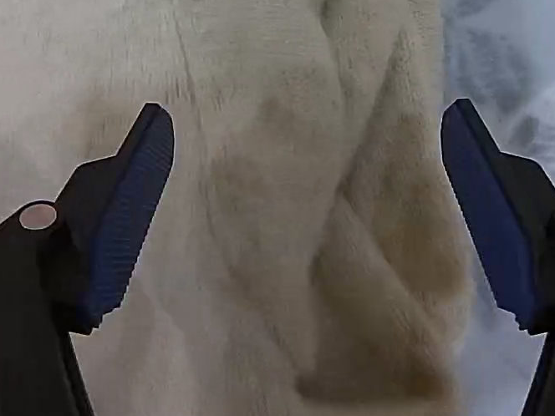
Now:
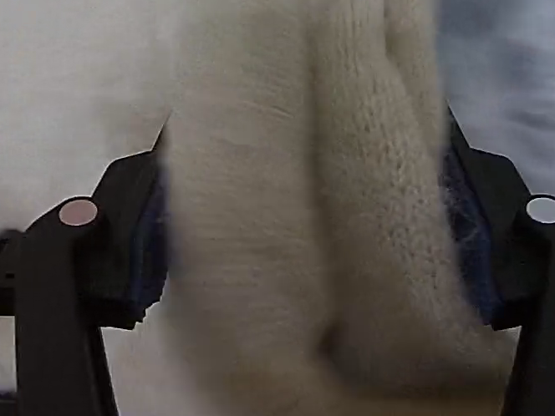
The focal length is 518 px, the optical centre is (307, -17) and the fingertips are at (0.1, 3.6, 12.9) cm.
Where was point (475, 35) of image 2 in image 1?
[490, 103]
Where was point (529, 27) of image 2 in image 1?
[535, 105]
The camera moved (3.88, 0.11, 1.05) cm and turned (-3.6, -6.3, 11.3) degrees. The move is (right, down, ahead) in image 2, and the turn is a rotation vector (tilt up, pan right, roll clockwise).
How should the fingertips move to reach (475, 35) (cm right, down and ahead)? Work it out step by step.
Same point in image 1: (490, 103)
Lens distortion: too large to triangulate
Depth ≈ 15.4 cm
Right of the camera ≈ 5.2 cm
Down from the camera ≈ 1.6 cm
Offset = (right, down, depth) - fingertips = (5.2, 1.6, 15.4) - (0.1, 3.6, 12.9) = (5.1, -2.0, 2.5) cm
Would closing now pinch that exact spot? no
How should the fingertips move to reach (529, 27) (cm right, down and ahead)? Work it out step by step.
Same point in image 1: (535, 105)
Lens distortion: too large to triangulate
Depth ≈ 14.5 cm
Right of the camera ≈ 6.7 cm
Down from the camera ≈ 1.3 cm
Offset = (right, down, depth) - fingertips = (6.7, 1.3, 14.5) - (0.1, 3.6, 12.9) = (6.6, -2.3, 1.6) cm
Would closing now pinch that exact spot? no
